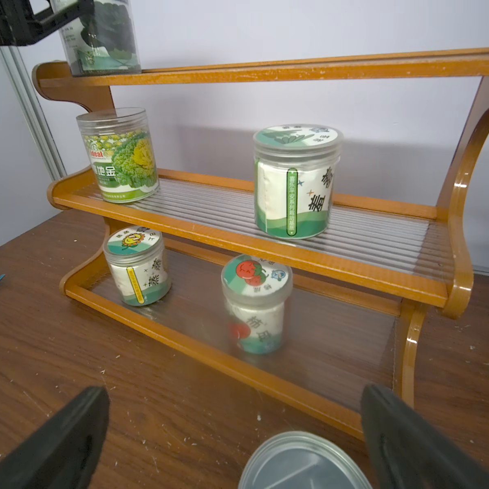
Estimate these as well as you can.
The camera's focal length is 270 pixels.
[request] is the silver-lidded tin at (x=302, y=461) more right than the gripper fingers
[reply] Yes.
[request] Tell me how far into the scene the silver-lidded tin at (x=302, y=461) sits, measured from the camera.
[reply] Approximately 15.9 cm.
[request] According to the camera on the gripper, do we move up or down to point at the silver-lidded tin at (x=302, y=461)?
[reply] Down.
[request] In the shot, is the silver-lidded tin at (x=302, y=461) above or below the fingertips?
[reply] Below.
